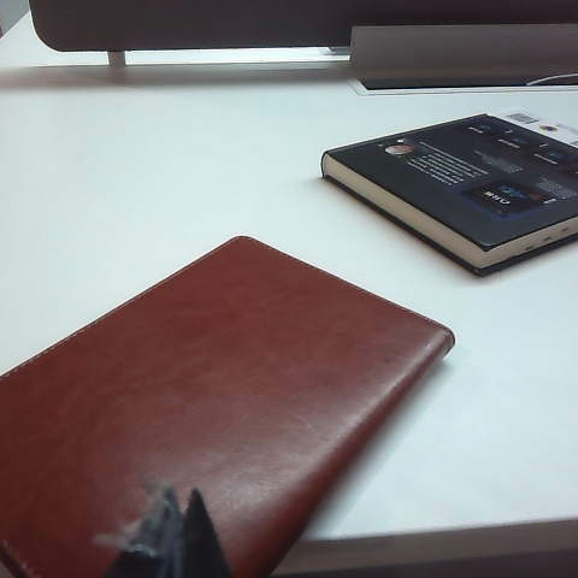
In the pointing direction, the distance still to close between the jaws and the black book is 0.333m.
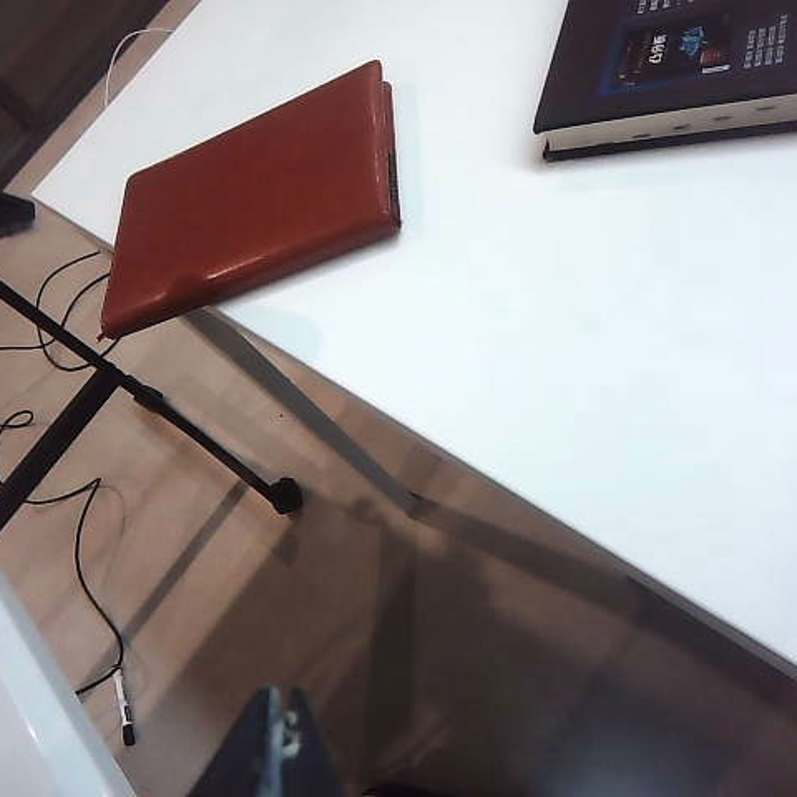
In the pointing direction, the distance still to close between the jaws and the black book is 0.354m.
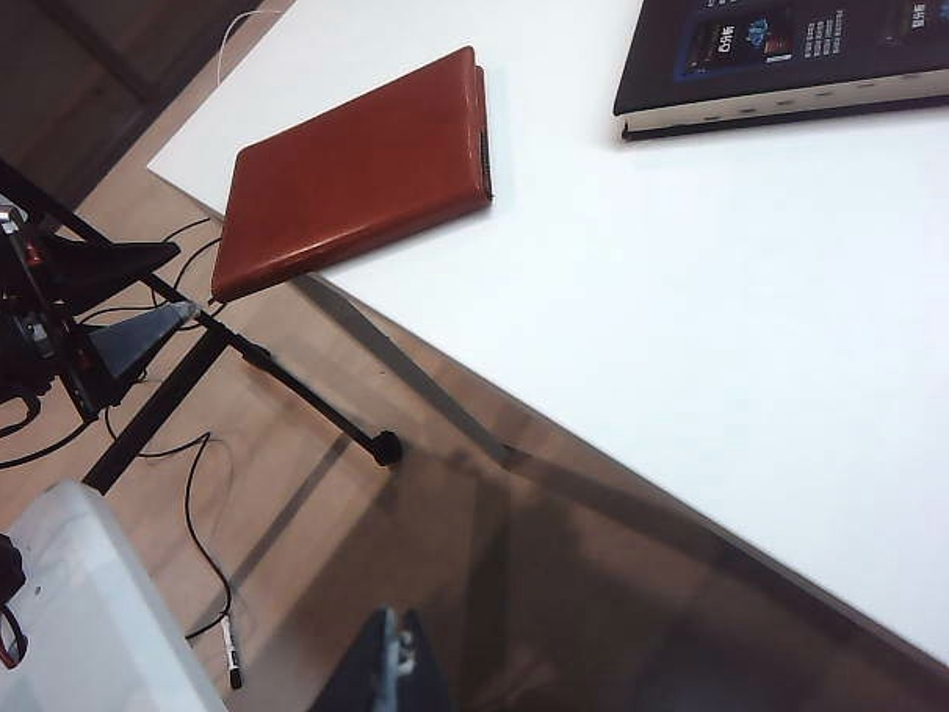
In the pointing direction, the distance still to close between the jaws and the black book is 0.360m.
